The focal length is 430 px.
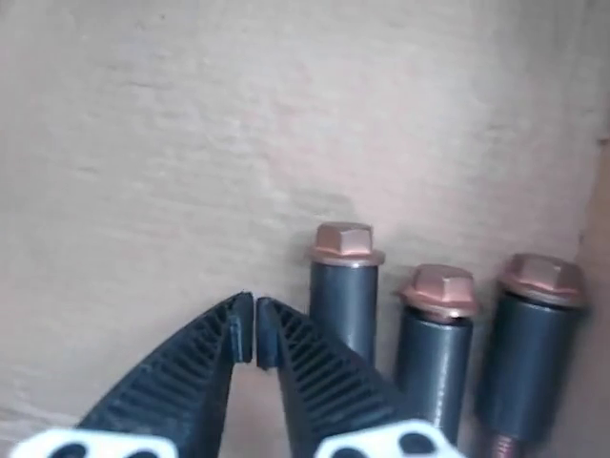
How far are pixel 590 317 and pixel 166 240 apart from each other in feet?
0.41

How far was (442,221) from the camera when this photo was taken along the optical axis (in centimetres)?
12.8

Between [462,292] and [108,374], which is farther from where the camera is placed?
[108,374]

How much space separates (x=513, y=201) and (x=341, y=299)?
5.9 cm

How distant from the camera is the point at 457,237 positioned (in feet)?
0.42

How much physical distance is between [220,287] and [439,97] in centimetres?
8.8

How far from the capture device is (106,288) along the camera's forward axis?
14.0cm

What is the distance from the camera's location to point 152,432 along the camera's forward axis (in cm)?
7.7

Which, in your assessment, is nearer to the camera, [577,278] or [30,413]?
[577,278]

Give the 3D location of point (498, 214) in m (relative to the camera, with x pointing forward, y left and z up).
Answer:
(0.126, -0.054, 0.004)

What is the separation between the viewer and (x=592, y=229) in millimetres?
121

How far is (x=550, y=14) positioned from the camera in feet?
0.39

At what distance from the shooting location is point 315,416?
0.08m

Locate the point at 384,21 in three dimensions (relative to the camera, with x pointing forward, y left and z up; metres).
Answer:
(0.124, -0.021, 0.059)

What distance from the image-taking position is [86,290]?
0.14 meters

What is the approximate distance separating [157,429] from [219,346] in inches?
1.00

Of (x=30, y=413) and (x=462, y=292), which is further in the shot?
(x=30, y=413)
